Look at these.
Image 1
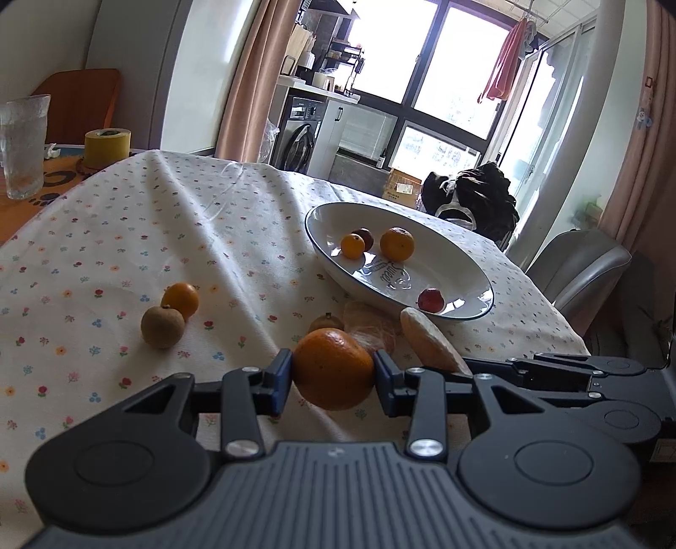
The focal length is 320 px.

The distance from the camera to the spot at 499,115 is 214 centimetres.
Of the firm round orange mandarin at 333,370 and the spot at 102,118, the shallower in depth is the firm round orange mandarin at 333,370.
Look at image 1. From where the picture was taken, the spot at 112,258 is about 21 centimetres away.
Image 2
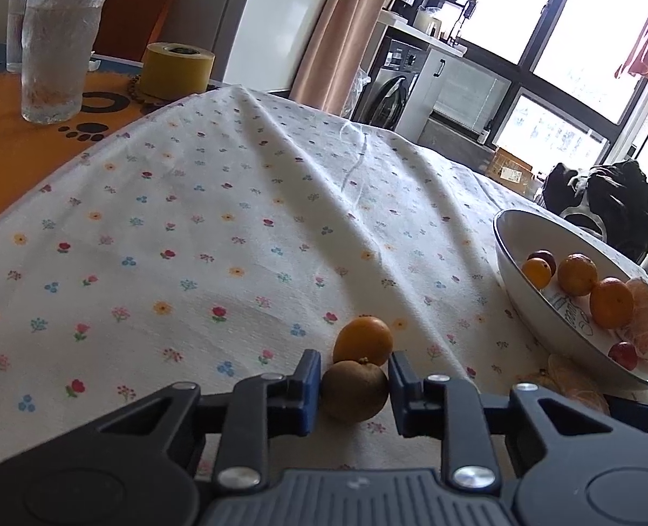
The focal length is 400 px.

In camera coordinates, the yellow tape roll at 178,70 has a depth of 37 centimetres.
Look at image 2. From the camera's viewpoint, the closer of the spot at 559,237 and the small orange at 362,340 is the small orange at 362,340.
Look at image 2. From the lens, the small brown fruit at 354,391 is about 14 centimetres away.
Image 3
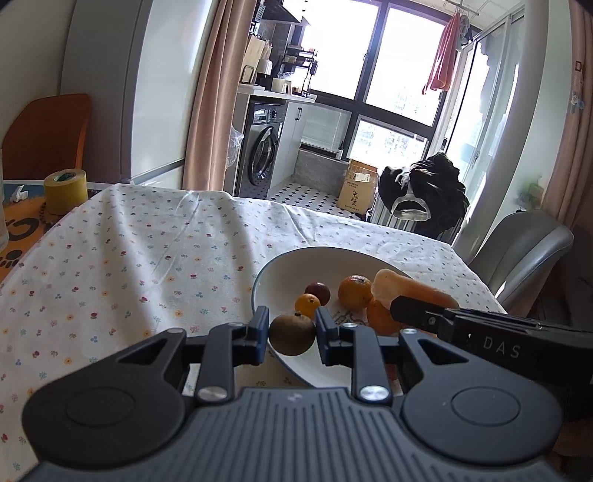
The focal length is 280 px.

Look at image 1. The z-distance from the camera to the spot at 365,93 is 251 centimetres.
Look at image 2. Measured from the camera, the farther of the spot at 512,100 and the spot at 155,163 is the spot at 512,100.
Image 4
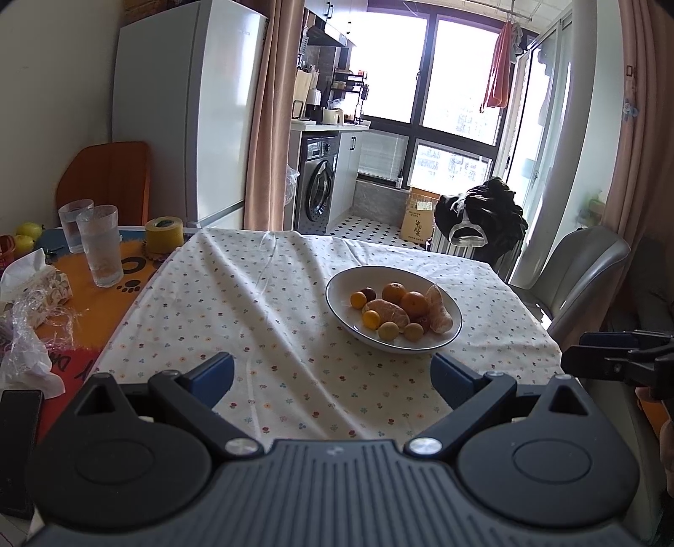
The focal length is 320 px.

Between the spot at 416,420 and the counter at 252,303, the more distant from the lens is the counter at 252,303.
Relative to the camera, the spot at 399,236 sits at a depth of 275 centimetres.
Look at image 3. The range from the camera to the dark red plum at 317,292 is 28 centimetres.
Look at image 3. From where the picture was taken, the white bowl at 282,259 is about 29 centimetres away.
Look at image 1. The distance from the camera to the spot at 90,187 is 28 centimetres.
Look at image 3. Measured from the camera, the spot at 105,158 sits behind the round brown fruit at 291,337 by 65 centimetres.
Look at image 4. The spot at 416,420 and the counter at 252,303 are 27 centimetres apart.
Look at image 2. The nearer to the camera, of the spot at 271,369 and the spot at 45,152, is the spot at 271,369.
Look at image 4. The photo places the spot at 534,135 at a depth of 164 centimetres.
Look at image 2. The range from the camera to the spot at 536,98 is 234 centimetres.
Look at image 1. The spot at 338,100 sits 214 centimetres from the camera.
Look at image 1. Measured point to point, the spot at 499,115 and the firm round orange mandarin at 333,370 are 287 centimetres apart.
